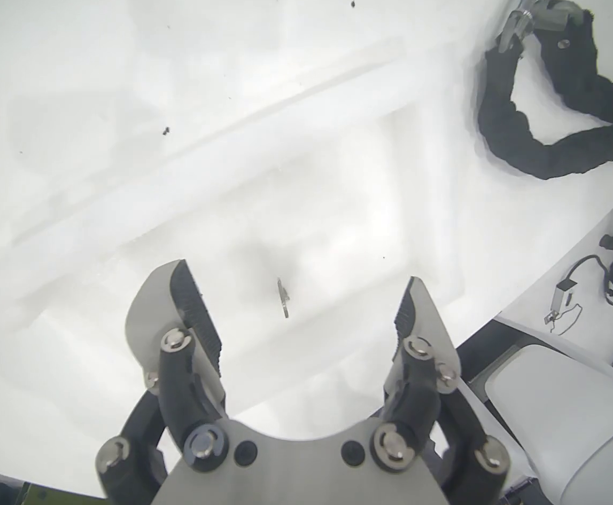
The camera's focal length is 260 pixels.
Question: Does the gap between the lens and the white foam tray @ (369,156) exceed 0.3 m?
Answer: No.

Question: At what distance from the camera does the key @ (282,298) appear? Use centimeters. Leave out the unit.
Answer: 18.4

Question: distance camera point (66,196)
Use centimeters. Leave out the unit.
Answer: 13.0

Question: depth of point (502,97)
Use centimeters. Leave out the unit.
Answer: 17.1

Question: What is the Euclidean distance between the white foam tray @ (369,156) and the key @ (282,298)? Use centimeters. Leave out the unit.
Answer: 11.2

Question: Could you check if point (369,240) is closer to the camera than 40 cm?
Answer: Yes.

